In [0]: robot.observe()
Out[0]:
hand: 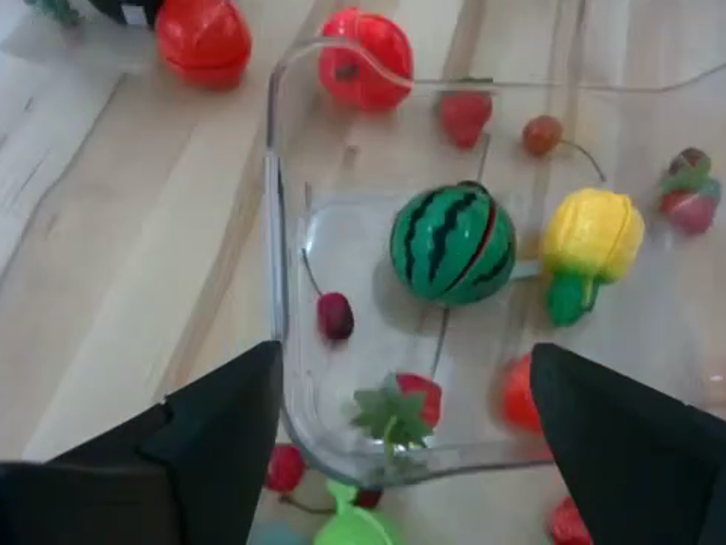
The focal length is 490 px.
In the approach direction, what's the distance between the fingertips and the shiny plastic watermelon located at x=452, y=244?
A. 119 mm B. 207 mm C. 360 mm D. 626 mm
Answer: A. 119 mm
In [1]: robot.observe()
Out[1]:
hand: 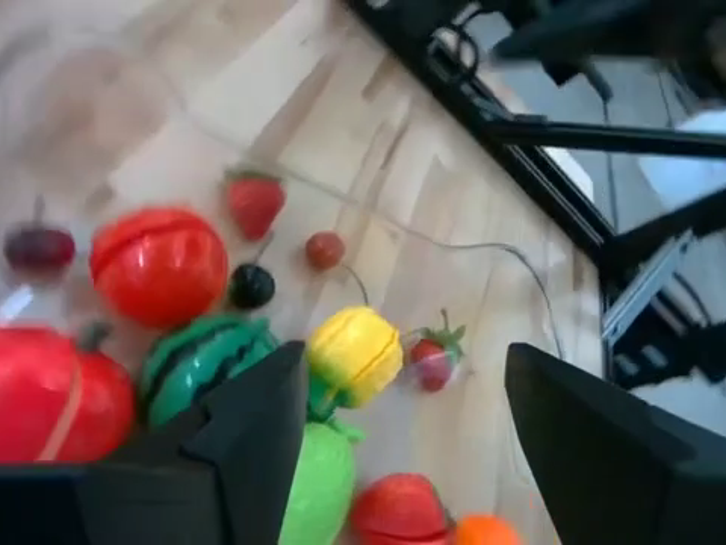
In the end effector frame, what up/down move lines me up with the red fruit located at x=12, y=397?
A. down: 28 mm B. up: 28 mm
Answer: A. down: 28 mm
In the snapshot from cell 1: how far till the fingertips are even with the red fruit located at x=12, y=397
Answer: 27 mm
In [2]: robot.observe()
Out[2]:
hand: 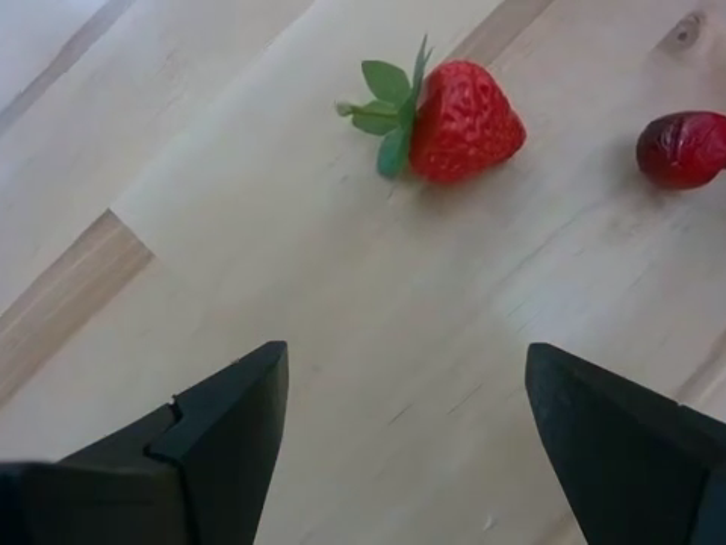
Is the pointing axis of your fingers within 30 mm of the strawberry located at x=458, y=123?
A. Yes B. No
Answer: B. No
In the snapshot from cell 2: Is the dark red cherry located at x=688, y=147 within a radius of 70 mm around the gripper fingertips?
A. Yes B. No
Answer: B. No
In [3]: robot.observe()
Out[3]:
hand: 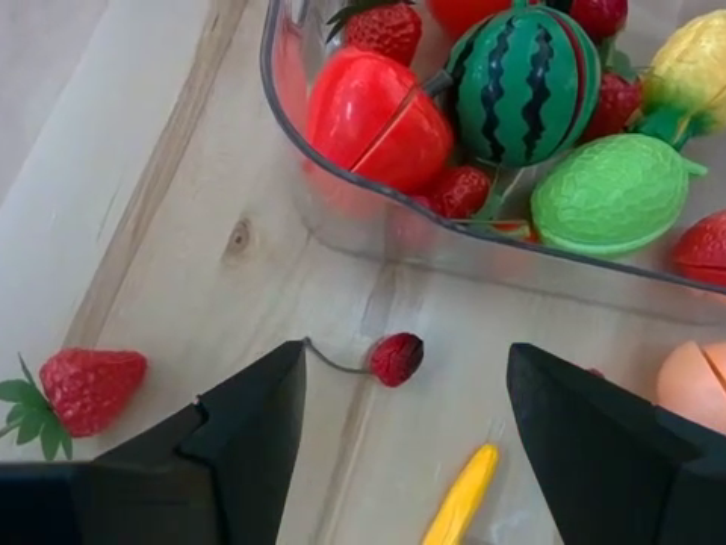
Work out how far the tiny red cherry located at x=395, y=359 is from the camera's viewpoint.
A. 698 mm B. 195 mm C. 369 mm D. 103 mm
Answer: B. 195 mm
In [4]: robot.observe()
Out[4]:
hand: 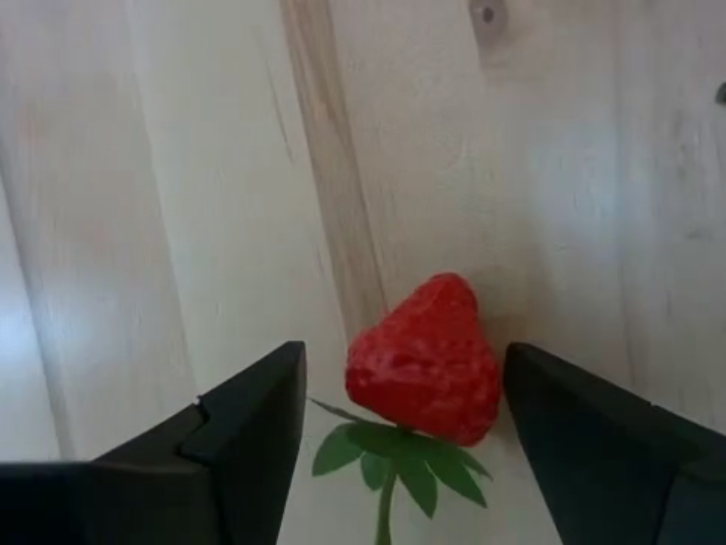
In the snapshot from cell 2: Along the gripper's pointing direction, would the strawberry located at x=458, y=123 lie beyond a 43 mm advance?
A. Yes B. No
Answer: B. No
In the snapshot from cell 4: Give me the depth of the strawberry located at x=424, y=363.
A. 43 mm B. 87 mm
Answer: B. 87 mm
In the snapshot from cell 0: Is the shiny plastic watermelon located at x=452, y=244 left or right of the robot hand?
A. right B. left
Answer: A. right
